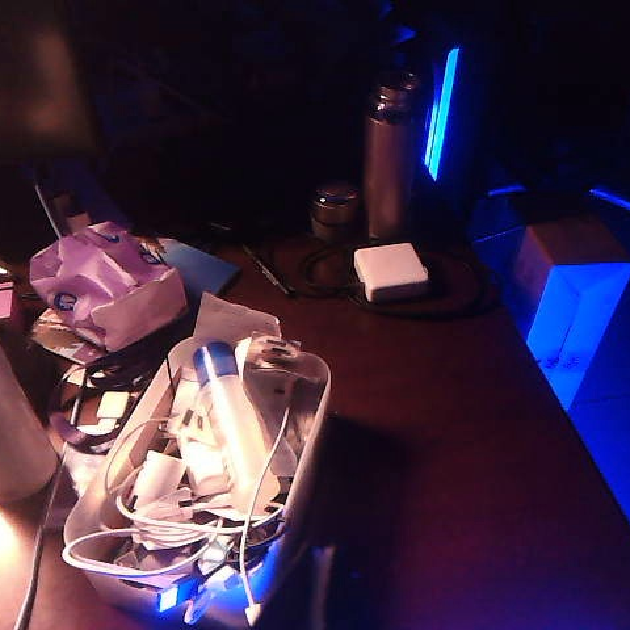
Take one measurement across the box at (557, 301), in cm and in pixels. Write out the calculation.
Actual size ≈ 14.9 cm
Edges: (511, 280), (607, 325)
Size in pixels = √((607 - 511)² + (325 - 280)²) = 106 px
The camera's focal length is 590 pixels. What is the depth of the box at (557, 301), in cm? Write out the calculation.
Distance = focal length × actual size / size in pixels = 590 × 14.9 / 106 = 82.9 cm
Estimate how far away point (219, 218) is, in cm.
83.5
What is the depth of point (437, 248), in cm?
82.4
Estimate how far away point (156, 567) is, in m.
0.43
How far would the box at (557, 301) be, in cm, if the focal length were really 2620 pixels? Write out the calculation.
Distance = focal length × actual size / size in pixels = 2620 × 14.9 / 106 = 368.3 cm
